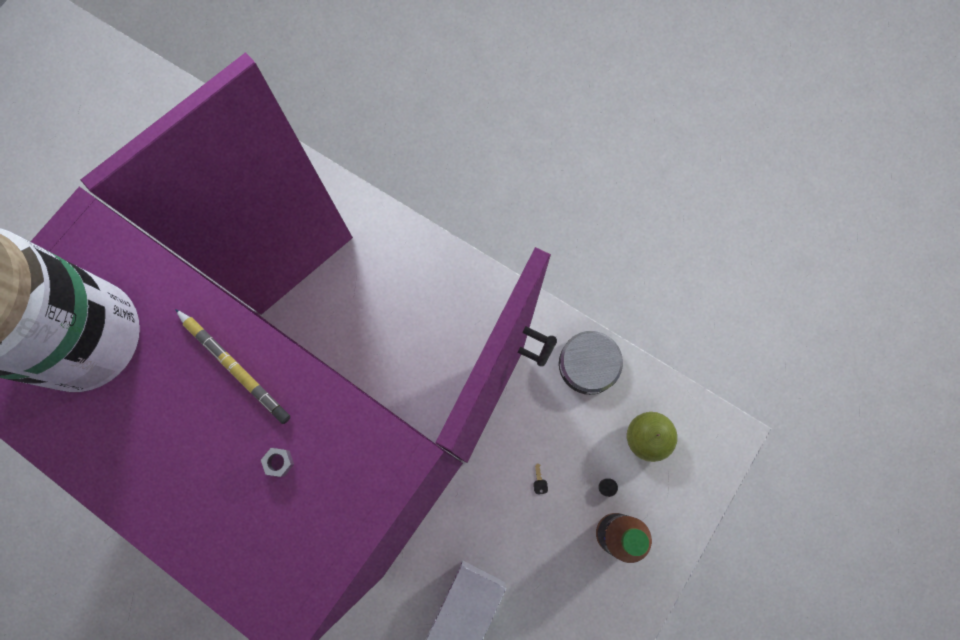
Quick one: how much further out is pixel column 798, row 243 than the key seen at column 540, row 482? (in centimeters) Pixel column 798, row 243 is farther from the camera than the key seen at column 540, row 482 by 102.0 centimetres.
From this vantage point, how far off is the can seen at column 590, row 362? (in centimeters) The camera is separated from the can seen at column 590, row 362 by 96.3 centimetres.
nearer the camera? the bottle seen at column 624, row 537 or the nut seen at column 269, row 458 Looking at the bottle seen at column 624, row 537 and the nut seen at column 269, row 458, what sits nearer the lens is the nut.
